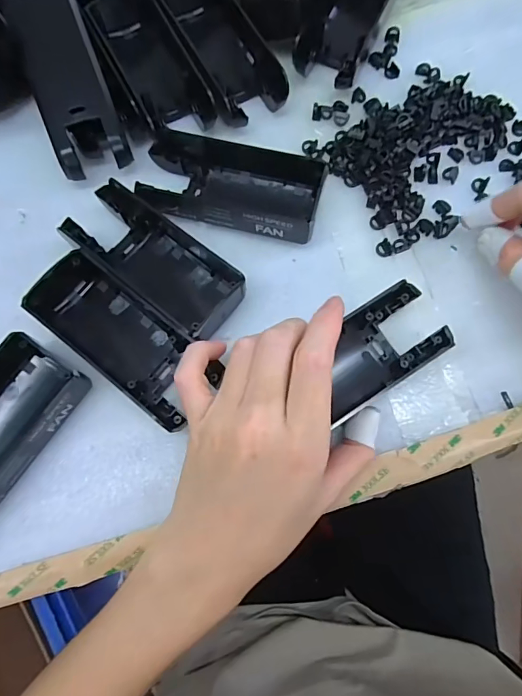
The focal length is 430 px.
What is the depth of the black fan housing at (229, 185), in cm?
25.8
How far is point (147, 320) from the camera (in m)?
0.23
